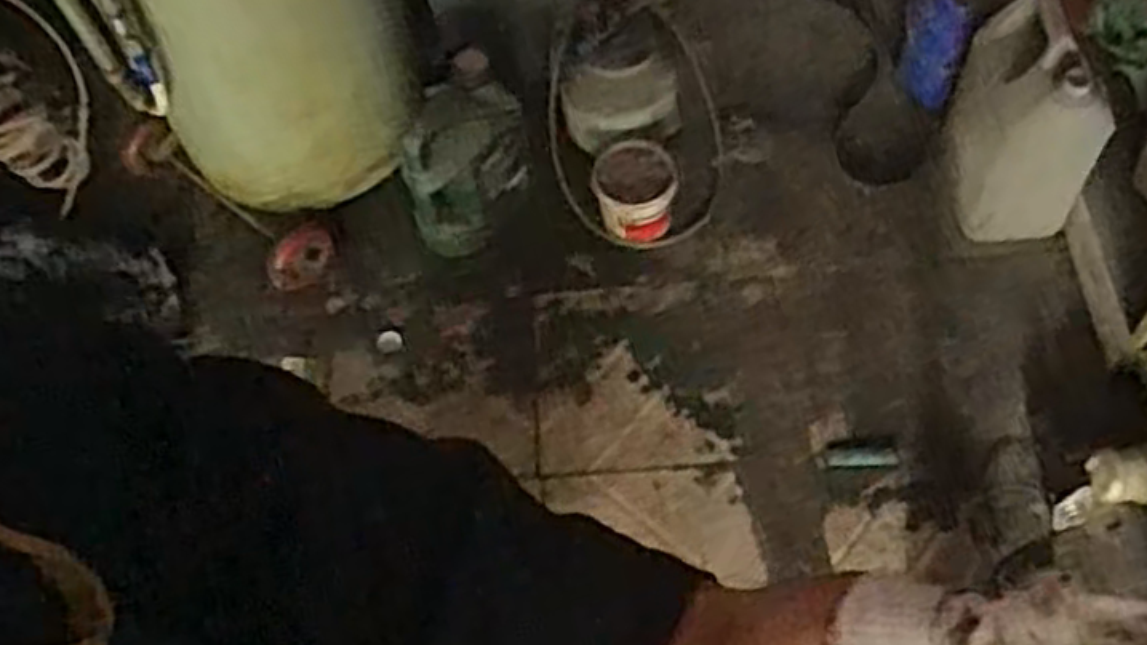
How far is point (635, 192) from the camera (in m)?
1.73
